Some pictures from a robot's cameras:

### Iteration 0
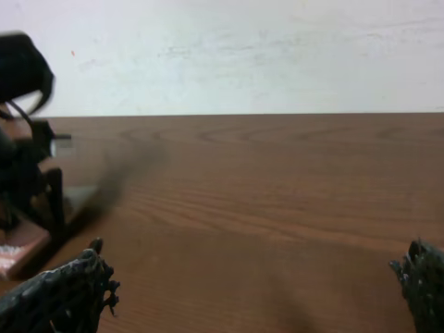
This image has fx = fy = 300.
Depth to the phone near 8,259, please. 34.5 cm.

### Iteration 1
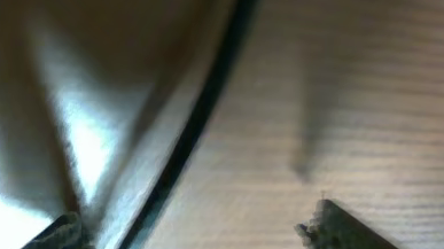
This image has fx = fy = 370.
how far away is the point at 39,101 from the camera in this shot 7.6 cm.
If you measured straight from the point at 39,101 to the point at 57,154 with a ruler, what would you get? 1.4 cm.
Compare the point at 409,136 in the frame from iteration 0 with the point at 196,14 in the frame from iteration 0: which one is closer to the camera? The point at 409,136 in the frame from iteration 0.
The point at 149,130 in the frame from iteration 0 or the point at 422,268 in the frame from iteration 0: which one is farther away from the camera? The point at 149,130 in the frame from iteration 0.
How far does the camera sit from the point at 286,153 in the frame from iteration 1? 10.7 cm.
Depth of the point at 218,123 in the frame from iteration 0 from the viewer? 62.8 cm.
